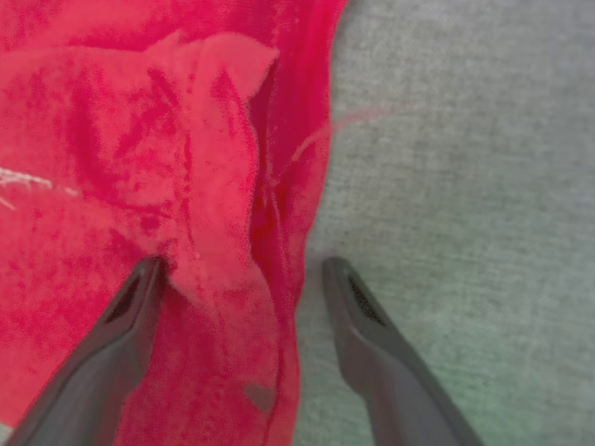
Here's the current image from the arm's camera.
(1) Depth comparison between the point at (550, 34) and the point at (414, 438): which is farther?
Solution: the point at (550, 34)
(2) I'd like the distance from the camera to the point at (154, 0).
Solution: 0.094 meters
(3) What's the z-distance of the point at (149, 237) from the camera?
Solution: 0.096 meters
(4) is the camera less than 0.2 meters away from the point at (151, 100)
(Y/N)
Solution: Y
